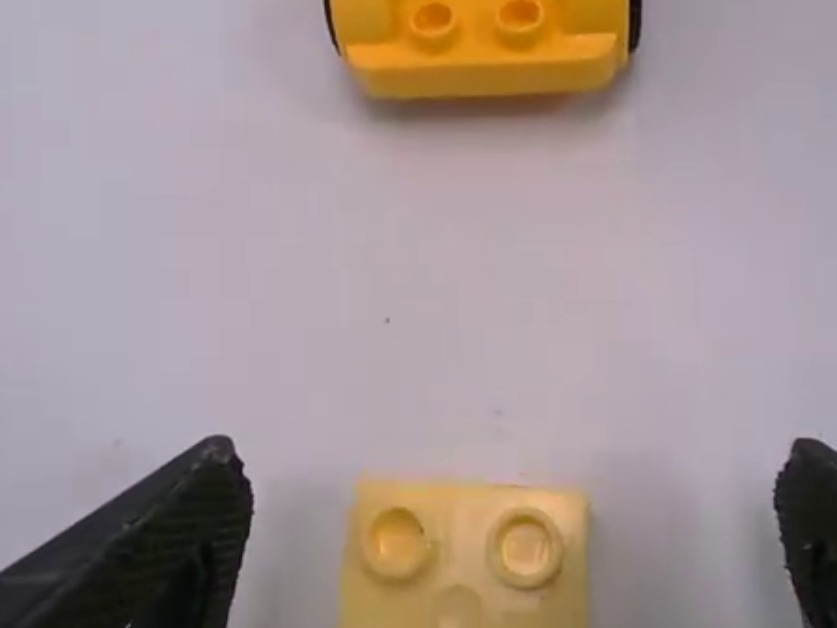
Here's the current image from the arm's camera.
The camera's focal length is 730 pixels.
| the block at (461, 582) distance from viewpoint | 9 cm. |
